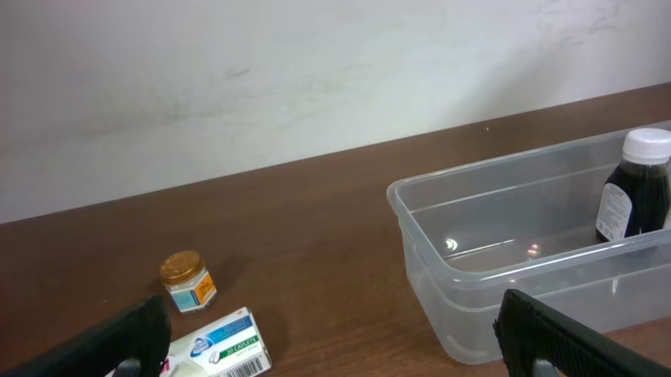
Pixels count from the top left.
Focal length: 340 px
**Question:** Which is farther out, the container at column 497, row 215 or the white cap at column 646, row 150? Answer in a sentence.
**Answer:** Between the white cap at column 646, row 150 and the container at column 497, row 215, the one that lies farther from the camera is the container.

